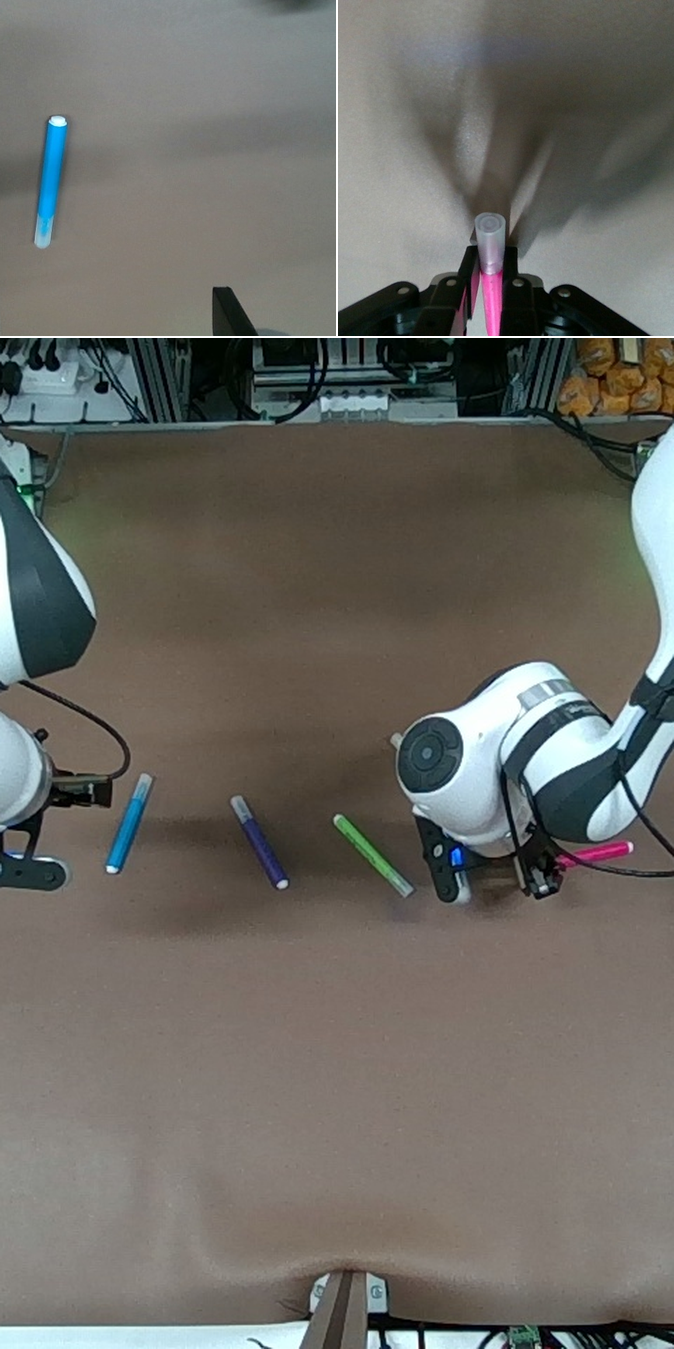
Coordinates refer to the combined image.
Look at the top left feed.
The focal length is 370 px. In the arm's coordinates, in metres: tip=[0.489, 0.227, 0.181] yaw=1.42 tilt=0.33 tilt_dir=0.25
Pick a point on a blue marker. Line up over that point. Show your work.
Blue marker: pixel (50, 181)
Where the gripper would land: (88, 144)
Gap right in the image ≈ -0.036 m
Gap up in the image ≈ -0.028 m
Image right, in the arm's axes = (cos(yaw), sin(yaw)) = (cos(1.42), sin(1.42)) = (0.150, 0.989)
Image up, in the arm's axes = (-sin(yaw), cos(yaw)) = (-0.989, 0.150)
Move = gap right × image right + gap up × image up = -0.036 × (0.150, 0.989) + (-0.028) × (-0.989, 0.150) = (0.022, -0.040) m
Goal = tip + move = (0.489, 0.227) + (0.022, -0.040) = (0.511, 0.187) m
Distance to move = √(0.022² + (-0.040)²) = 0.046 m
Already lined up (within 0.02 m)? 0.046 ≥ 0.02, so no
